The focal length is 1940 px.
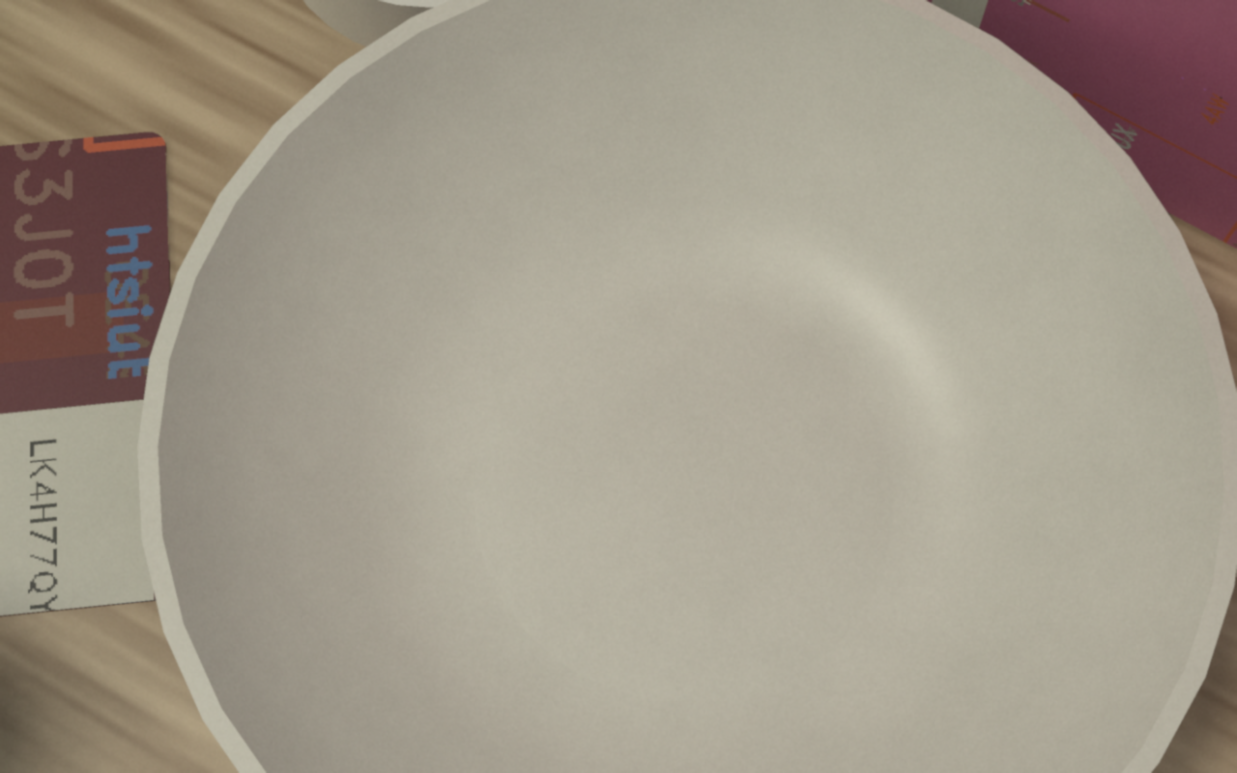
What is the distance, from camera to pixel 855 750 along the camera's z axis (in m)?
0.302

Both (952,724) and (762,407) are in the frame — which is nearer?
(952,724)

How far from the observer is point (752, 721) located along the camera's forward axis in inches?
12.09

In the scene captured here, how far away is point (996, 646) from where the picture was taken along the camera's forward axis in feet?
0.995

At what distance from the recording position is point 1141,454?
299mm

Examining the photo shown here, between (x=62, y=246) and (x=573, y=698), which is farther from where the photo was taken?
(x=62, y=246)

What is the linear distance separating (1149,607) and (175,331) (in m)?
0.151

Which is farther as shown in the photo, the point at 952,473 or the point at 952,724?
the point at 952,473

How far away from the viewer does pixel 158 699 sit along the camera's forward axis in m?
0.313

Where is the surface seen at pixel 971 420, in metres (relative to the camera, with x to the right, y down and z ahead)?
(0.058, 0.006, 0.321)

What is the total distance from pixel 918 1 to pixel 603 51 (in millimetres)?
52

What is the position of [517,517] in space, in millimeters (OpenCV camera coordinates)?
(-17, 22, 319)

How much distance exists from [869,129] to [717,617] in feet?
0.279

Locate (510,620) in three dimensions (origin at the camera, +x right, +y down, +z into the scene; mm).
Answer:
(-17, 38, 313)

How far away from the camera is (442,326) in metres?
0.327

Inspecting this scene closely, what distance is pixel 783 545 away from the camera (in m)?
0.317

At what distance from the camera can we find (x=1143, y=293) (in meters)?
0.301

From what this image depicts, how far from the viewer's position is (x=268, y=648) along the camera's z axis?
29.0 centimetres

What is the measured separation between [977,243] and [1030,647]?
0.068 m

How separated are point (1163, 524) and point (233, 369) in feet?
0.473

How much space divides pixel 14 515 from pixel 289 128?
0.081 m
